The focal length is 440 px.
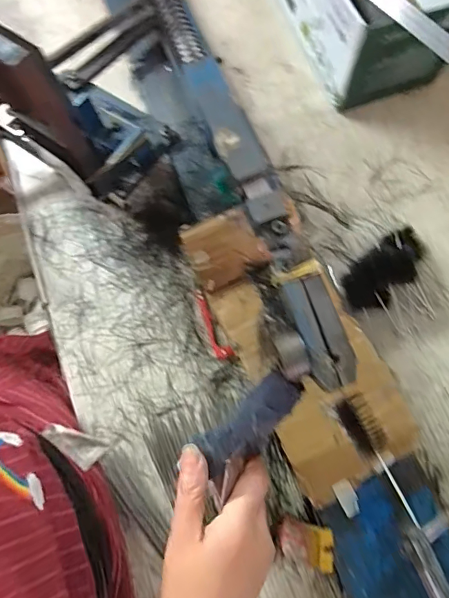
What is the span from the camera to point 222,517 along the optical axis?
33.1 centimetres

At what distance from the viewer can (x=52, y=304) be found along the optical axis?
0.498m

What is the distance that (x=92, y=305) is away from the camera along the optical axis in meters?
0.496

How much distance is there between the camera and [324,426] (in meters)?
0.409

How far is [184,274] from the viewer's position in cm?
50.0

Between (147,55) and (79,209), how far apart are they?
213 mm

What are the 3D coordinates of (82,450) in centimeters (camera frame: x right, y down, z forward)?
(-12.7, 13.2, 43.3)

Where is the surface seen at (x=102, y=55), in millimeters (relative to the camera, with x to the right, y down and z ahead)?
(-144, -289, 484)

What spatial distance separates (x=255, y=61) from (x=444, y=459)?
1.723 ft

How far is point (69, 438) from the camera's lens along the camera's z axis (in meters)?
0.433

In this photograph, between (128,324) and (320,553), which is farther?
(128,324)

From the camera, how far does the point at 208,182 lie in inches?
18.19

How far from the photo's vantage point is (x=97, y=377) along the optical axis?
48.0 centimetres

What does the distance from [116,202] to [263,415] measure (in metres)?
0.255

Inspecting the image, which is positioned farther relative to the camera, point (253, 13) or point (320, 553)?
point (253, 13)

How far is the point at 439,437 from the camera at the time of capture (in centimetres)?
45.3

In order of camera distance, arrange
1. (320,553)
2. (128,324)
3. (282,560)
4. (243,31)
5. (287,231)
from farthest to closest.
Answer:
(243,31), (128,324), (282,560), (320,553), (287,231)

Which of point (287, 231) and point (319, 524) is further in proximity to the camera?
point (319, 524)

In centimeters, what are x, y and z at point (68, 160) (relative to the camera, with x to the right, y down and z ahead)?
(-13.7, -12.5, 38.0)

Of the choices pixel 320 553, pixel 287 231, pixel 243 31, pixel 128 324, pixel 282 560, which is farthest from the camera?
pixel 243 31

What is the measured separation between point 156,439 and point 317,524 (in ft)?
0.544

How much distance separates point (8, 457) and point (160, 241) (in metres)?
0.261

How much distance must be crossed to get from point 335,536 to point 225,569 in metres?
0.118
